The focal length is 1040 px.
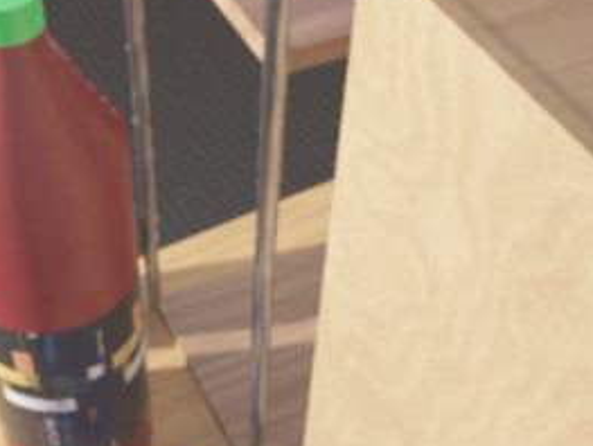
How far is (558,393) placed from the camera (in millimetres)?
302

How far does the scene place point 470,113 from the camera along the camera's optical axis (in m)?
0.300

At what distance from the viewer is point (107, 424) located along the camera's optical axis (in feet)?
1.799

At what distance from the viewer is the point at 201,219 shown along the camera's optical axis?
5.593 feet

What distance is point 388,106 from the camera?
341 mm

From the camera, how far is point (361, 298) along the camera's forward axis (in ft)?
1.332

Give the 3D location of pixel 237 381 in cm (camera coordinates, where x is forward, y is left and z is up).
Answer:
(64.3, 3.6, -9.9)

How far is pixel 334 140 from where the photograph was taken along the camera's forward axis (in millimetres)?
1859

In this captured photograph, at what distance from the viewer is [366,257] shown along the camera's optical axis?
391 mm

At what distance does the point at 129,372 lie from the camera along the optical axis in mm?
539
